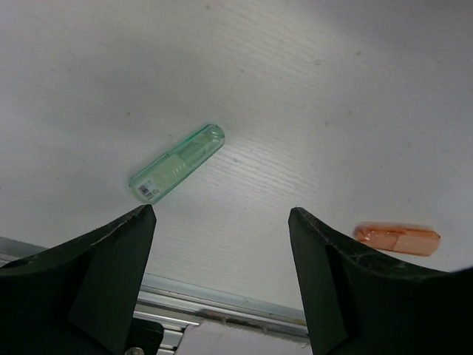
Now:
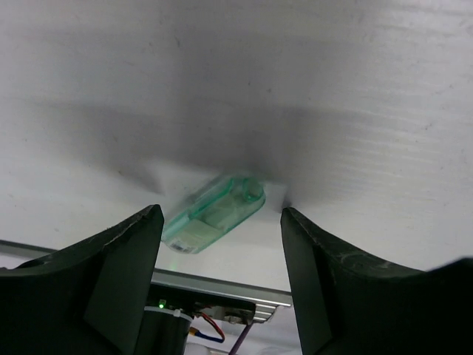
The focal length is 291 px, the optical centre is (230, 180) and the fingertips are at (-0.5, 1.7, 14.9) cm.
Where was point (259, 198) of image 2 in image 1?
[222, 137]
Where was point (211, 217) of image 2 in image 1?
[186, 151]
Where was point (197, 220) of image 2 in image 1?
[175, 154]
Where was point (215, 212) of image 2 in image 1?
[191, 146]
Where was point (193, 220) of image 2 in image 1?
[171, 155]
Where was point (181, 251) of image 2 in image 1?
[145, 195]
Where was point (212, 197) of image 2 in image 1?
[193, 133]
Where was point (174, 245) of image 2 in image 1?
[141, 188]
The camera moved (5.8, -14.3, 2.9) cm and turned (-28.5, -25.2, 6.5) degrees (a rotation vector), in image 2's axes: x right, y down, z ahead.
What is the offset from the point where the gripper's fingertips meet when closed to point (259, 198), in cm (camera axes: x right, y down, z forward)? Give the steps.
In image 1: (222, 137)
Lens distortion: small
Without the rotation = (222, 137) rotated by (28.5, 25.2, -6.5) degrees = (358, -63)
Parallax in y = -63 - 198 = -261 px
Pixels from centre = -63 - 180 = -243 px
Depth = (focal length * move down - pixels from centre * move ahead) / parallax = (291 * (-14.3) - (-243) * 2.9) / (-261) = (-4161.3 - (-704.7)) / (-261) = -3456.6 / (-261) = 13.2 cm
Right of the camera = (x - centre x) * depth / focal length = (259 - 230) * 13.2 / 291 = 1.3 cm
Down from the camera = (y - centre y) * depth / focal length = (198 - 180) * 13.2 / 291 = 0.8 cm
Offset = (right, down, depth) - fingertips = (1.3, 0.8, 13.2) - (-0.5, 1.7, 14.9) = (1.8, -0.9, -1.7) cm
Is that point where the fingertips would close? maybe
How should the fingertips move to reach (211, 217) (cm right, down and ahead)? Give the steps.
In image 1: (186, 151)
Lens distortion: small
Without the rotation = (186, 151) rotated by (28.5, 25.2, -6.5) degrees = (310, -25)
Parallax in y = -25 - 217 = -242 px
Pixels from centre = -25 - 180 = -205 px
Depth = (focal length * move down - pixels from centre * move ahead) / parallax = (291 * (-14.3) - (-205) * 2.9) / (-242) = (-4161.3 - (-594.5)) / (-242) = -3566.8 / (-242) = 14.7 cm
Right of the camera = (x - centre x) * depth / focal length = (211 - 230) * 14.7 / 291 = -1.0 cm
Down from the camera = (y - centre y) * depth / focal length = (217 - 180) * 14.7 / 291 = 1.9 cm
Offset = (right, down, depth) - fingertips = (-1.0, 1.9, 14.7) - (-0.5, 1.7, 14.9) = (-0.5, 0.2, -0.2) cm
Is that point where the fingertips would close? yes
